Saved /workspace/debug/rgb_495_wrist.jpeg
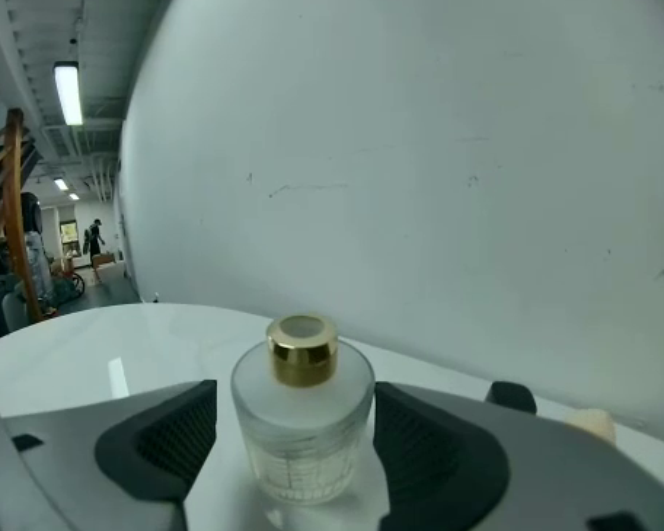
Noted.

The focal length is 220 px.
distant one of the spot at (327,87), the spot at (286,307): spot at (286,307)
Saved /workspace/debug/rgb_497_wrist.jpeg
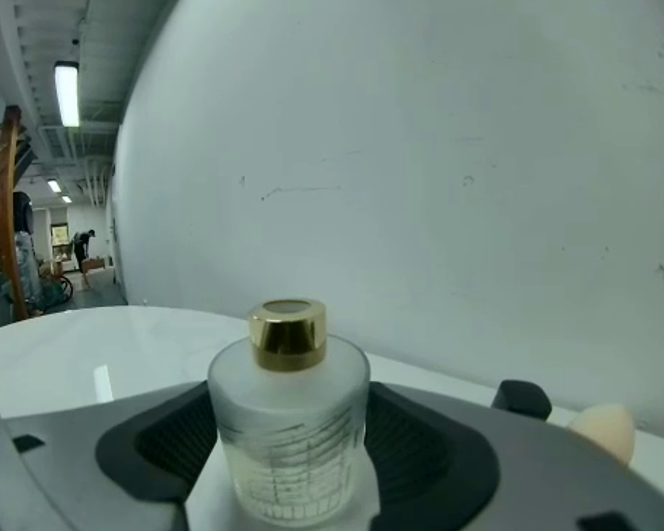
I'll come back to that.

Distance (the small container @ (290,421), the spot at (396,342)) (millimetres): 186
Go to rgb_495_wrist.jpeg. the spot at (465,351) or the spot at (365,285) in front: spot at (465,351)
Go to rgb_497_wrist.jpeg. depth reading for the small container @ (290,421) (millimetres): 62
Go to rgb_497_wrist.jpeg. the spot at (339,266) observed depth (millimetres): 255
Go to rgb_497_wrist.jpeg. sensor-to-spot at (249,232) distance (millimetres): 344
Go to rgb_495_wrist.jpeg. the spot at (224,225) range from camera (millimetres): 425
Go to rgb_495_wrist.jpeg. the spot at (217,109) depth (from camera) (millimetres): 375
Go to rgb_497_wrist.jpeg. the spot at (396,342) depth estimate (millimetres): 226
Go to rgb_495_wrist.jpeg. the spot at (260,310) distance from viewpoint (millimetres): 399
